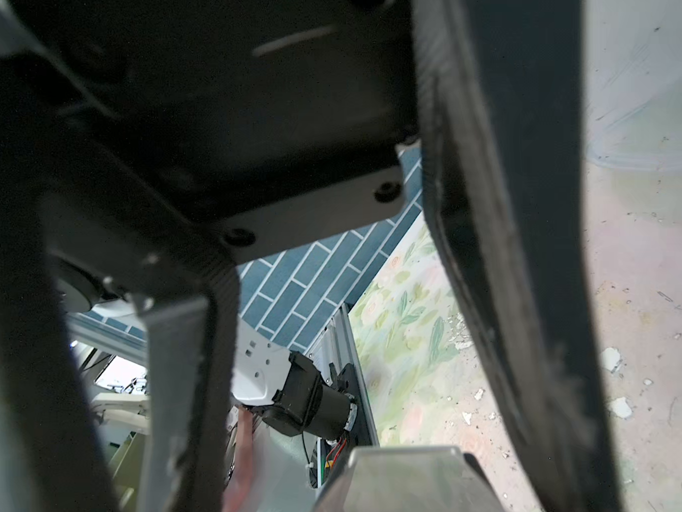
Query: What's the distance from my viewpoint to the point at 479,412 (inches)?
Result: 12.1 in
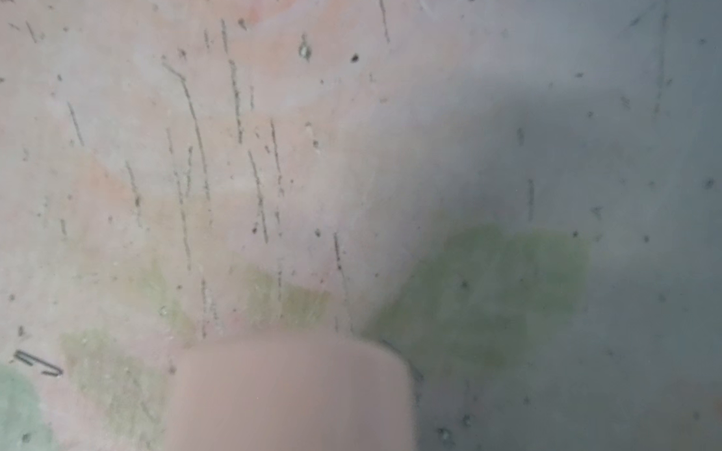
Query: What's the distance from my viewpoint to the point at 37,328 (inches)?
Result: 3.8 in
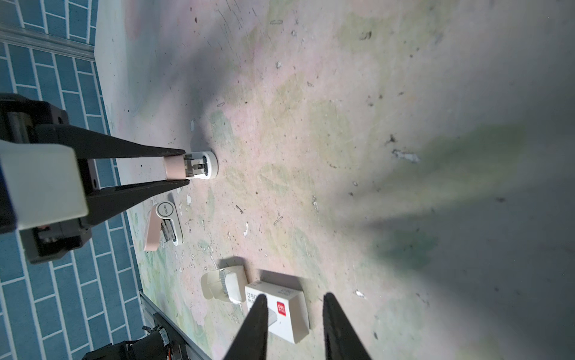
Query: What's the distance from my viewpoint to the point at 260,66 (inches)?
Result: 5.9 in
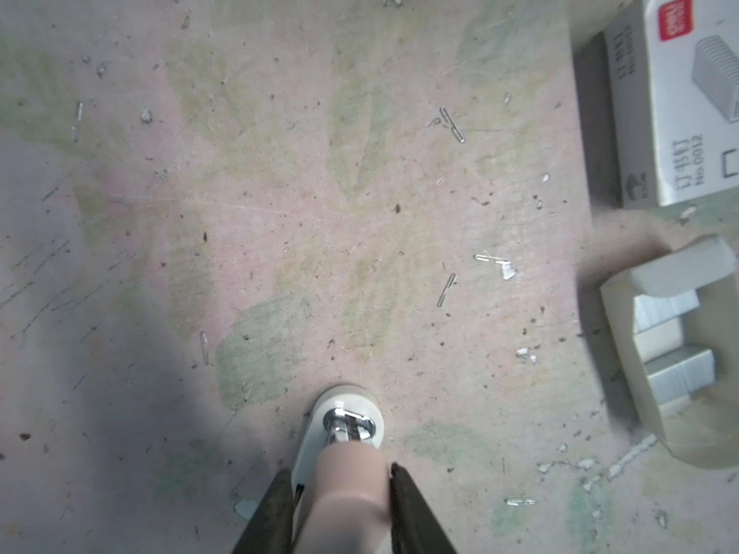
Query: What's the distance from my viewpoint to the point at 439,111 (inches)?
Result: 4.4 in
